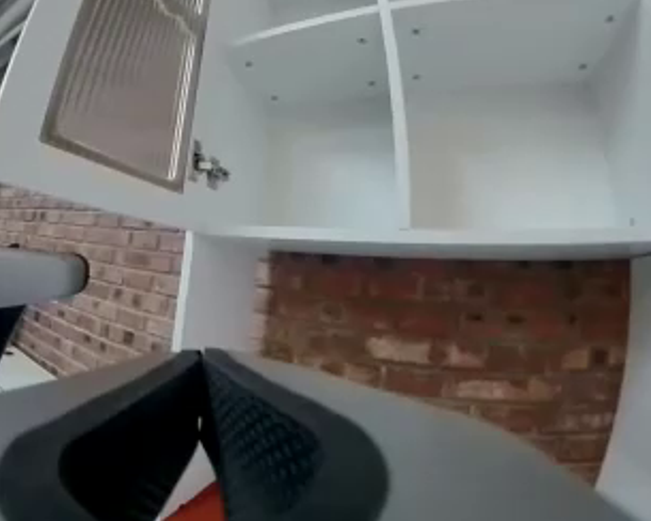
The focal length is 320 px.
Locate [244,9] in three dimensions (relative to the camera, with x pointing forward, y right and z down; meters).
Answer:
(0.524, -0.131, -0.508)

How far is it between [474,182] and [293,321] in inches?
17.62

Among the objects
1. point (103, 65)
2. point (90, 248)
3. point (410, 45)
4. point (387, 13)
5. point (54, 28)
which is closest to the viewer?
point (54, 28)

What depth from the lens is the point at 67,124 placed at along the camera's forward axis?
218 mm

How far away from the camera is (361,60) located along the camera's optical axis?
20.12 inches

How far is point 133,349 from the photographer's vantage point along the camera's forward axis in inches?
32.31

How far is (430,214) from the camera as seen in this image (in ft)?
1.98

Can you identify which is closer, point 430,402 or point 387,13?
point 387,13

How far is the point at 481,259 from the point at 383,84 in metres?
0.38

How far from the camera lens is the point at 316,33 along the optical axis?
43.8 cm

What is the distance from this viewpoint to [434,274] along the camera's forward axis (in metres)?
0.67

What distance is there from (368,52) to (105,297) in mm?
970

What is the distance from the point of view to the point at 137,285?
830 millimetres

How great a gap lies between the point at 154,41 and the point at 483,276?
68.4 centimetres

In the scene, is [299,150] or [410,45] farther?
[299,150]

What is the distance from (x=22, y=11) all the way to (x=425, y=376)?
2397mm

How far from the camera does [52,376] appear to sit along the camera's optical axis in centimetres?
85.4

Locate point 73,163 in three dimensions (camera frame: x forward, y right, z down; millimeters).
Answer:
(232, -234, -87)

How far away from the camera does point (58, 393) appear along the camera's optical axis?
0.06 metres

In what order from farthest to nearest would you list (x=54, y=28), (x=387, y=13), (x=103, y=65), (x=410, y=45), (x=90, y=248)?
(x=90, y=248), (x=410, y=45), (x=387, y=13), (x=103, y=65), (x=54, y=28)

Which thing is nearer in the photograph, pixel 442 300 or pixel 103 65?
pixel 103 65

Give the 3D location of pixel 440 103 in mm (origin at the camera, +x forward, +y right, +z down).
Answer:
(598, 237, -285)

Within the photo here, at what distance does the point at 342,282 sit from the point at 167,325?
18.54 inches
